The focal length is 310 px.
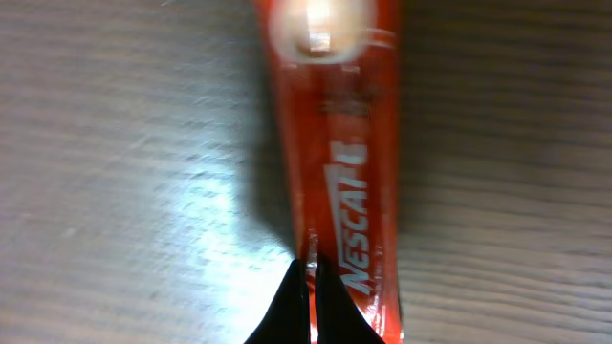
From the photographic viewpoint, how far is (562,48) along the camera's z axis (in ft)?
0.238

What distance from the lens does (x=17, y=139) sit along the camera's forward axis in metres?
0.087

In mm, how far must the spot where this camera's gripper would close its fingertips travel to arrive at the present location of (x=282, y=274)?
8

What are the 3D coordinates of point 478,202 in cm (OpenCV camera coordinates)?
(4.9, 0.9, 8.7)

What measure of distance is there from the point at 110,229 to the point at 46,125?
35 millimetres

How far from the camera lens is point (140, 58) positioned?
0.255 ft

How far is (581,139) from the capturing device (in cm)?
7.9

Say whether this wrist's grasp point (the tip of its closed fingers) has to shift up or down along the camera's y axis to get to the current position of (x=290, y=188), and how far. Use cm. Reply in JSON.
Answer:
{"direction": "up", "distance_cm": 3.0}

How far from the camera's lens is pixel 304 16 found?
0.071 metres

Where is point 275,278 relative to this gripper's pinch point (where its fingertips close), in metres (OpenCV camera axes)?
(-0.009, 0.000, 0.005)

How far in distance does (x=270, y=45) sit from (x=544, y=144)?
2.96 inches

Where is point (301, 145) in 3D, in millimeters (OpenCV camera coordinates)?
(0, -7, 82)

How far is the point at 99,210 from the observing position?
0.308ft

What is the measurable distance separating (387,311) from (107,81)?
10.4 centimetres

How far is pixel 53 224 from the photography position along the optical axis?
0.096 meters

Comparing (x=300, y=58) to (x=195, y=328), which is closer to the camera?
(x=300, y=58)

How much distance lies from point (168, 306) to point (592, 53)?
141 mm

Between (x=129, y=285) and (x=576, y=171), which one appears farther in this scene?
(x=129, y=285)

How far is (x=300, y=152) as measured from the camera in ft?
0.270

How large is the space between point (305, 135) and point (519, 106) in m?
0.055

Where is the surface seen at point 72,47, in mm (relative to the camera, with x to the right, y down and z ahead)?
(-58, -31, 78)

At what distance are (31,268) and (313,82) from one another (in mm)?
112

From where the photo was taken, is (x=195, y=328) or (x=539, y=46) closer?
(x=539, y=46)

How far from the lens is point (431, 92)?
7.7 centimetres

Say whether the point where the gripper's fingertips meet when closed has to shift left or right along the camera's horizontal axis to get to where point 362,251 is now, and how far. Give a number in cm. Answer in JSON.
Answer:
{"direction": "right", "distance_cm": 1.8}
